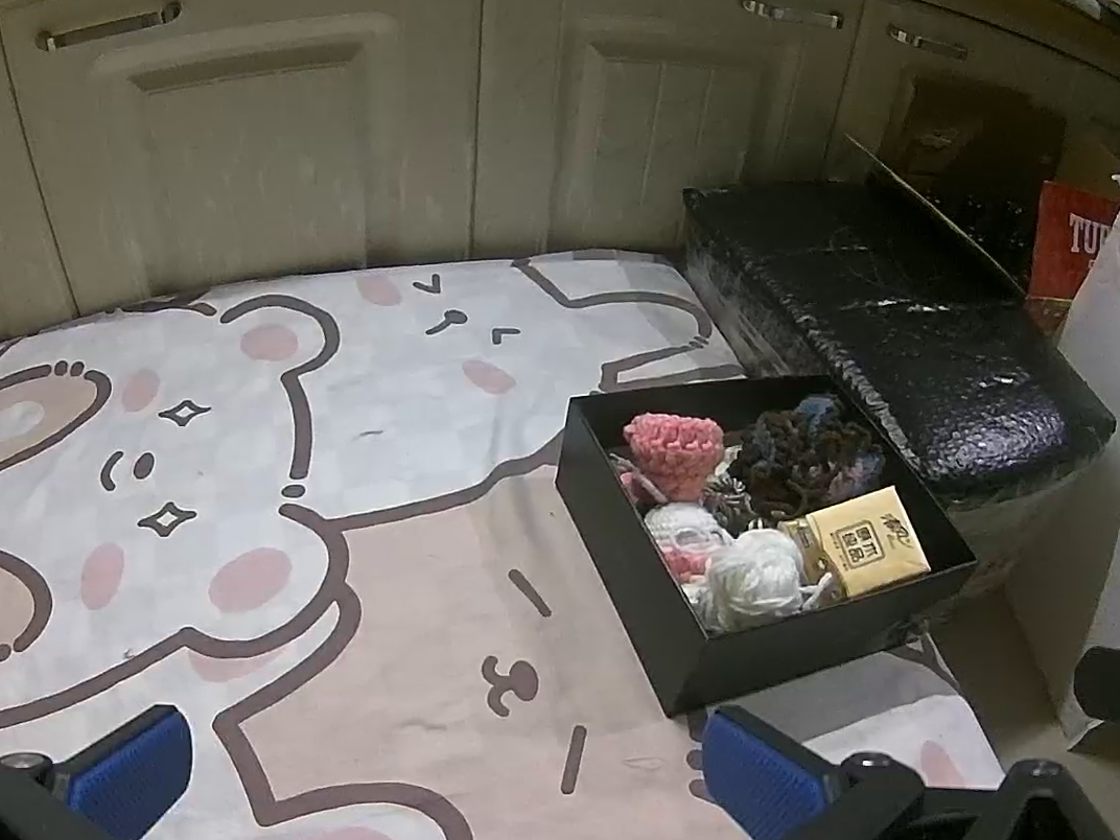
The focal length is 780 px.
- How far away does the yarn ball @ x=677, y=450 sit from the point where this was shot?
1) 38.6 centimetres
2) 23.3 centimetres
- 1)
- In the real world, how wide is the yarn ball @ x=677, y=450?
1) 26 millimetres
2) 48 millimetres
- 2)
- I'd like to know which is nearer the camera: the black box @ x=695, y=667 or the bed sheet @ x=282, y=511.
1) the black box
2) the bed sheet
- 1)
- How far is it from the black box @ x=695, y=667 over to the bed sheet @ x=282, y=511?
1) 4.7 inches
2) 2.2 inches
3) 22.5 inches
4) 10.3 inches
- 4)
